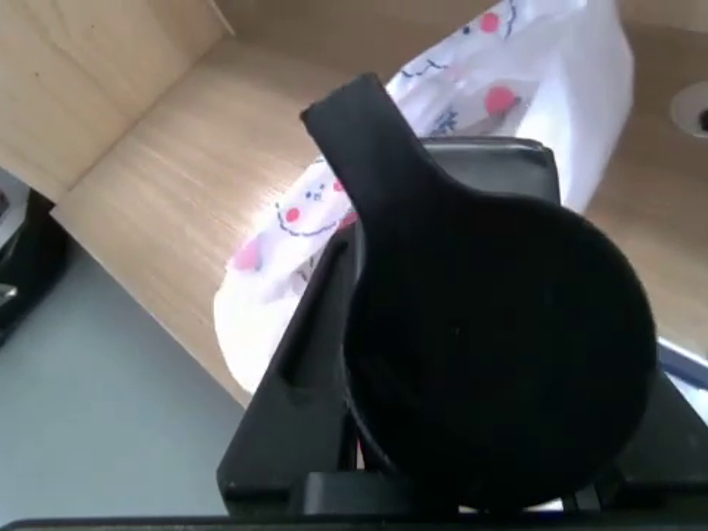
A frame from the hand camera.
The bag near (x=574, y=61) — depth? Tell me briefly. The depth of the bag near (x=574, y=61) is 299 mm.
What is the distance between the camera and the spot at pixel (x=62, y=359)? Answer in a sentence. The spot at pixel (x=62, y=359) appears at a camera distance of 1509 mm.
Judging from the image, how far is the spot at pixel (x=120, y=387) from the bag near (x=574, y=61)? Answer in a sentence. The segment joining the spot at pixel (x=120, y=387) and the bag near (x=574, y=61) has a length of 1409 mm.
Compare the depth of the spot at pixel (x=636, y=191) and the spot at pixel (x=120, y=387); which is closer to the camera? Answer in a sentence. The nearer to the camera, of the spot at pixel (x=636, y=191) and the spot at pixel (x=120, y=387), is the spot at pixel (x=636, y=191).
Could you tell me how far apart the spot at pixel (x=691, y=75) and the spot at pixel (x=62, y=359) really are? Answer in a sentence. A straight line from the spot at pixel (x=691, y=75) to the spot at pixel (x=62, y=359) would be 1668 mm long.
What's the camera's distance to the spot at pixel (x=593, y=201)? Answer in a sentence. Along the camera's viewing axis, the spot at pixel (x=593, y=201) is 354 mm out.
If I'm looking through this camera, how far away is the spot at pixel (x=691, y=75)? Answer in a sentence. In camera coordinates, the spot at pixel (x=691, y=75) has a depth of 382 mm.
